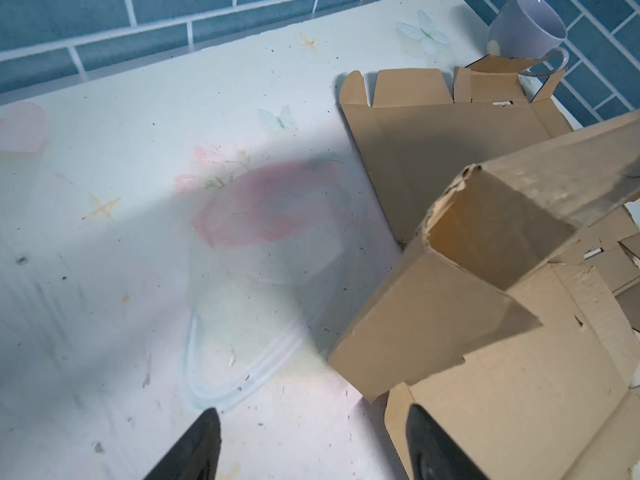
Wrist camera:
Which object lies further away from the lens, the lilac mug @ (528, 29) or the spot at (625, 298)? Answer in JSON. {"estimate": "lilac mug @ (528, 29)"}
